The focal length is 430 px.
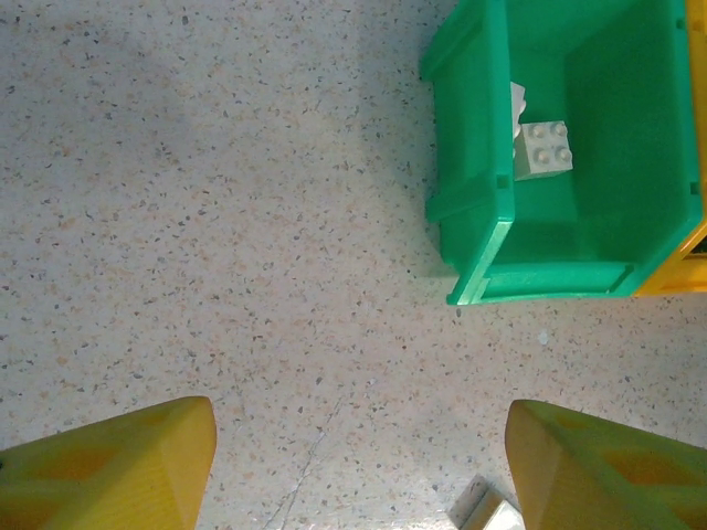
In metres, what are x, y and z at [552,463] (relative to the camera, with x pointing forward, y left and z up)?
(0.073, -0.034, -0.034)

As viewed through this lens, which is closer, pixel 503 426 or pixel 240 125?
pixel 240 125

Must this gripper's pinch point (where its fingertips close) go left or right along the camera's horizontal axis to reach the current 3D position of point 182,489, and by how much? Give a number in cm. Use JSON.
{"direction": "left", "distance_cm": 3.3}

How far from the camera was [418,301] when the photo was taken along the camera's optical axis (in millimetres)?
262

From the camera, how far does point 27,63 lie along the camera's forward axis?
0.219 m

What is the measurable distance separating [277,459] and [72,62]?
23.9 cm

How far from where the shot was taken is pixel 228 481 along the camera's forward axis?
22.7 centimetres

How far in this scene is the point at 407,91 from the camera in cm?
27.1

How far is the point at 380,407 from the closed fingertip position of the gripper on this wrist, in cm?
16.6

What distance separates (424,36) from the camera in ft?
0.909

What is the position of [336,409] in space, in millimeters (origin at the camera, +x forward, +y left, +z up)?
(244, 10, -82)

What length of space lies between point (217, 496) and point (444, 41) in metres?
0.276

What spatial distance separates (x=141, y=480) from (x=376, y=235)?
0.674ft

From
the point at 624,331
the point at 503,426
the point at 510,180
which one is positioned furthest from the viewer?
the point at 624,331

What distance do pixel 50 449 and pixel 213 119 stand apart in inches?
8.16

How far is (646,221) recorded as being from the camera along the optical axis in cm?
23.9

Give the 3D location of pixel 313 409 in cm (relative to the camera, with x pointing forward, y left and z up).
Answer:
(24.1, 2.3, -8.1)

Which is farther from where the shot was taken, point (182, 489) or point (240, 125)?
point (240, 125)

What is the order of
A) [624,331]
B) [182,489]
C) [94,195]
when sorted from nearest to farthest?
[182,489] < [94,195] < [624,331]

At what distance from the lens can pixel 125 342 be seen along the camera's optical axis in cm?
22.0

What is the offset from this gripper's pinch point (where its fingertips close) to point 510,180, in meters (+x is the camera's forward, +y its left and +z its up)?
(0.101, -0.070, 0.072)

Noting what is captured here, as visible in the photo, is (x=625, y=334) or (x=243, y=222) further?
(x=625, y=334)

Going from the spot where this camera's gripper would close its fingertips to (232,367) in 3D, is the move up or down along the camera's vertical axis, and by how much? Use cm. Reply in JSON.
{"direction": "down", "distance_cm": 2.1}

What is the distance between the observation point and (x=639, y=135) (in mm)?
243

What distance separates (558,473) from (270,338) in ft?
0.611

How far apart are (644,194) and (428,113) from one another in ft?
0.440

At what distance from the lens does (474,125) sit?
215mm
